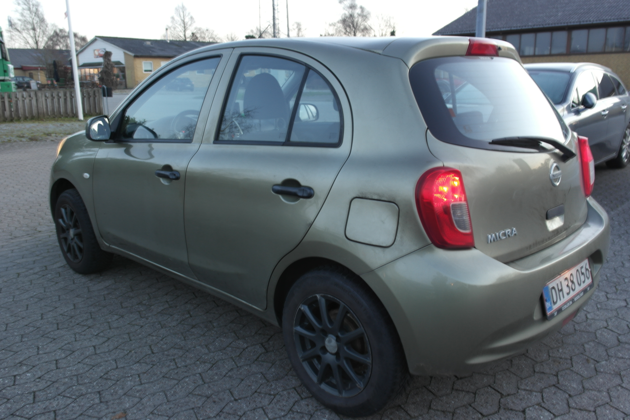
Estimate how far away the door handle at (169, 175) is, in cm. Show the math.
Endpoints: (155, 174), (180, 175)
Real span ≈ 12.9 cm
Span in pixels = √((180 - 155)² + (175 - 174)²) = 25 px
Focal length ≈ 520 px
Distance from the camera = focal length × real span / span in pixels = 520 × 12.9 / 25 = 268.3 cm
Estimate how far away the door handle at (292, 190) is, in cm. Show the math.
Endpoints: (271, 189), (314, 192)
Real span ≈ 16.7 cm
Span in pixels = √((314 - 271)² + (192 - 189)²) = 43 px
Distance from the camera = focal length × real span / span in pixels = 520 × 16.7 / 43 = 202.0 cm
